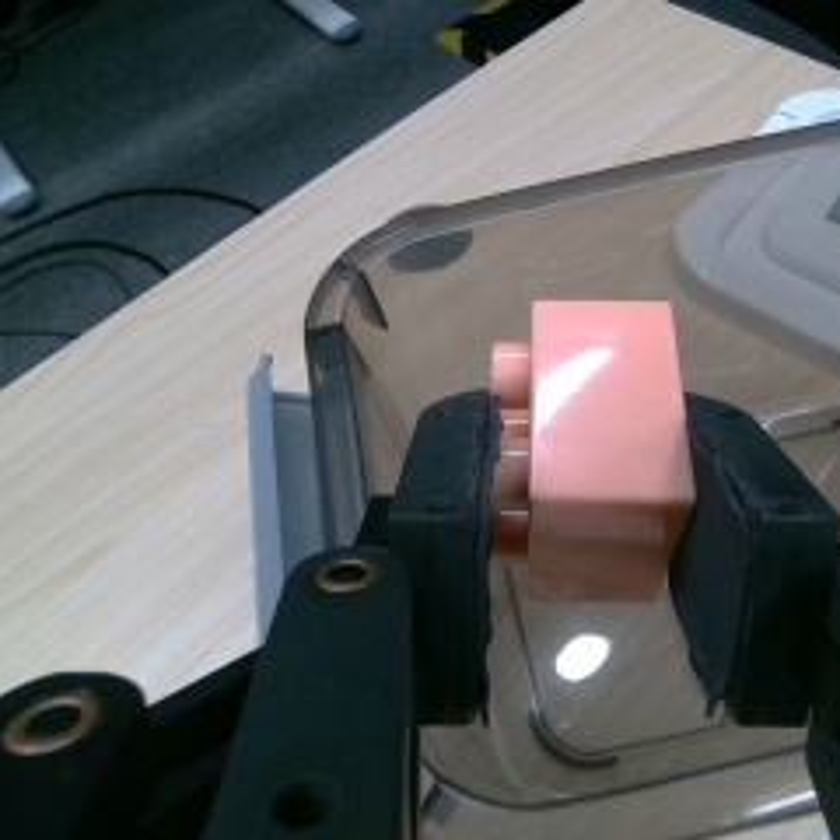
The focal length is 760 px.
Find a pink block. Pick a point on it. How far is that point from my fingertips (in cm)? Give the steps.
Where the fingertips would meet: at (578, 470), depth ≈ 11.4 cm
Pink block: at (600, 512), depth ≈ 9.4 cm
Ahead = object depth − fingertip depth = 9.4 − 11.4 = -2.0 cm
Right of the fingertips ≈ 0.1 cm
Down from the fingertips ≈ 0.4 cm
Distance = √(ahead² + right² + down²) = √((-2.0)² + 0.1² + 0.4²) = 2.0 cm
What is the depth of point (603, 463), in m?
0.095
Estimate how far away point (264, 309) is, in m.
0.376
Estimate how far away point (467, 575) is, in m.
0.075
